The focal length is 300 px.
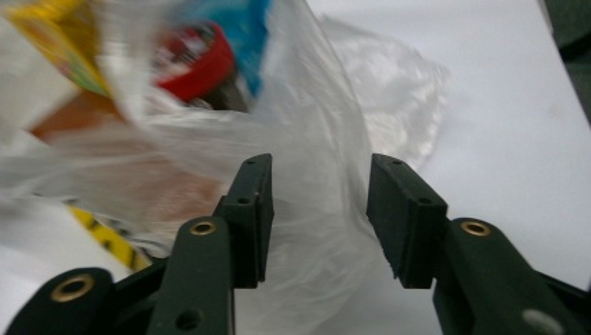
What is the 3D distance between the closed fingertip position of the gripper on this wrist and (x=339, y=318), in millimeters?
61

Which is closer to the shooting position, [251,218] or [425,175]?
[251,218]

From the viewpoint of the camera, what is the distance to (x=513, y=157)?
168 mm

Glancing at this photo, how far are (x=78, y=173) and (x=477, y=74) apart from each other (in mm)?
261

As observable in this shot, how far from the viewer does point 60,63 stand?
0.22 m

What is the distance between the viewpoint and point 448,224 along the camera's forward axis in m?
0.07

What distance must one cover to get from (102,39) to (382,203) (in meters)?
0.21

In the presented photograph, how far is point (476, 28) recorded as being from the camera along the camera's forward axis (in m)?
0.25

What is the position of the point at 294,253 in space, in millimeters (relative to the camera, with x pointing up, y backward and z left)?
(-41, -146, 0)

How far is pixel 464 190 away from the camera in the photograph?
163 mm

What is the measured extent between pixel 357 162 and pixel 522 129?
0.363ft

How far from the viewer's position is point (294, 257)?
0.14 meters

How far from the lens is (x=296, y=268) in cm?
14.2

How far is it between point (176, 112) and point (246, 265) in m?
0.11

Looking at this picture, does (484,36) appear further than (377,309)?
Yes

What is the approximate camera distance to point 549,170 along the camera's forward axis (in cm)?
15.8

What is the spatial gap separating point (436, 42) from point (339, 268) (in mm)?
208

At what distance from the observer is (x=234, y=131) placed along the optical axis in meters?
0.15

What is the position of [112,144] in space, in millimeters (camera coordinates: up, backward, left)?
(13, -165, 100)

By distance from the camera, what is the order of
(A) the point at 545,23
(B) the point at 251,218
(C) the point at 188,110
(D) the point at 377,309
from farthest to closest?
1. (A) the point at 545,23
2. (C) the point at 188,110
3. (D) the point at 377,309
4. (B) the point at 251,218

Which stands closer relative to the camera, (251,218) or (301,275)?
(251,218)

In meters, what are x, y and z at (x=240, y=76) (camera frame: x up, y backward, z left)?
(0.058, -0.192, 0.035)

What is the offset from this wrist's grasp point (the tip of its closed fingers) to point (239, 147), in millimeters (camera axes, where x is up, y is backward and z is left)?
(17, -43, 37)

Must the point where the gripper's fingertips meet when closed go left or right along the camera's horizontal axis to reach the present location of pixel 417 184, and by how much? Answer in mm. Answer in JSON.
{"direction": "right", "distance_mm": 24}

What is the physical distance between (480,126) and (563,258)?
0.279 feet

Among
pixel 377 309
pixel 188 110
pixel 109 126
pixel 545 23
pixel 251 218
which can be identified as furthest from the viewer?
pixel 545 23

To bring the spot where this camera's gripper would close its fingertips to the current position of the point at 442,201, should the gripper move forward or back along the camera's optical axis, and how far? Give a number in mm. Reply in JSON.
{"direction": "back", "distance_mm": 40}
